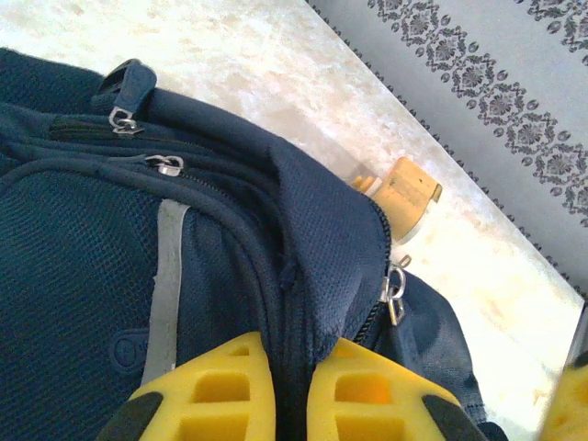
Input: How far is the spot at [513, 252] from where the picture was taken?
Output: The camera sees the spot at [513, 252] at a depth of 48 cm.
Input: How far is the spot at [557, 88] from where the picture was taken?
Output: The camera sees the spot at [557, 88] at a depth of 48 cm.
Input: How far is the spot at [72, 254] from where the picture was taken?
Output: The camera sees the spot at [72, 254] at a depth of 13 cm.
